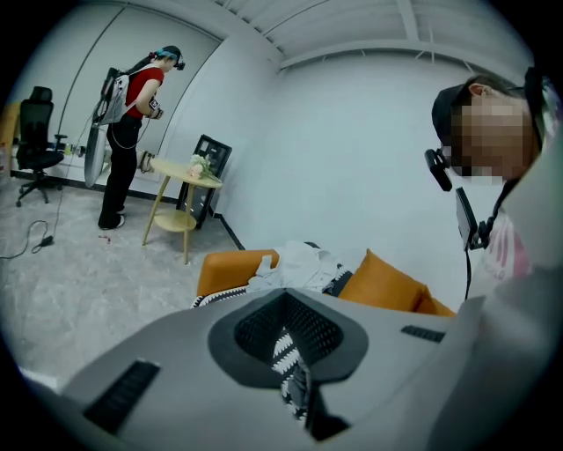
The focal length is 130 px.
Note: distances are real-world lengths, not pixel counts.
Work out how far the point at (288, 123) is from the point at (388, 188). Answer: 1115 mm
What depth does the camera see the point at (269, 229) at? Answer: 1163 mm
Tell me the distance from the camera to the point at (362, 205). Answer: 679 mm
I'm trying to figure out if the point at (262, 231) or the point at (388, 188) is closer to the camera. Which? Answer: the point at (388, 188)
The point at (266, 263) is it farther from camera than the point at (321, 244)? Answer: nope
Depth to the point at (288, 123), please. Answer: 1149 mm
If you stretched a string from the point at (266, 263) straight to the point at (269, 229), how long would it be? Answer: 585 mm
